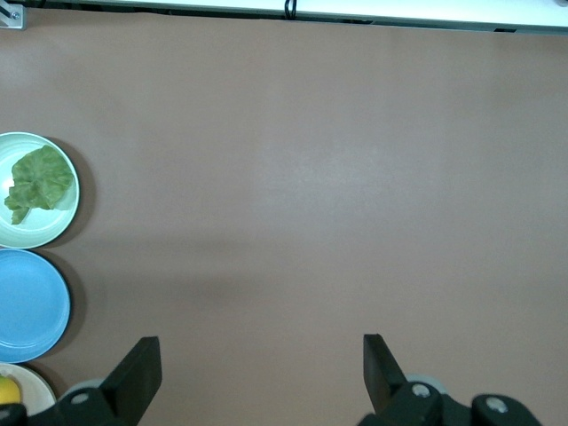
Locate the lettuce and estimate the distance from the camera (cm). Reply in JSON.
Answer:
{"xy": [38, 181], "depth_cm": 58.3}

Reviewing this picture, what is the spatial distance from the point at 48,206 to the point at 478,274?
2.547 feet

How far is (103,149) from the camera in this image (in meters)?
0.605

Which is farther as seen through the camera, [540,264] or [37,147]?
[540,264]

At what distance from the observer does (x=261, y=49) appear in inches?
23.80

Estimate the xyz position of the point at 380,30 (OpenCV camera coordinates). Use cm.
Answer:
(16.8, -32.8, 60.7)

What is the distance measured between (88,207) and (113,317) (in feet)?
0.665

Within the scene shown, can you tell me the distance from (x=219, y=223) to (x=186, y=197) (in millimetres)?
74

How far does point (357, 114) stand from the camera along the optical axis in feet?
2.008

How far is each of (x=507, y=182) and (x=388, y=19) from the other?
1.188 ft

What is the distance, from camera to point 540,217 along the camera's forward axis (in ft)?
2.050

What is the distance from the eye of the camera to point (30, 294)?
60.4cm

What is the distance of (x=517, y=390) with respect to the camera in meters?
0.636

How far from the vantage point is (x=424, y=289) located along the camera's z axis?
2.051 feet

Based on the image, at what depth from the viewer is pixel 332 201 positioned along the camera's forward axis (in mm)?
616

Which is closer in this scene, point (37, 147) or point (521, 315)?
point (37, 147)

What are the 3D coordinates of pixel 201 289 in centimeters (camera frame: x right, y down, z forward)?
(-15.1, 13.6, 61.7)
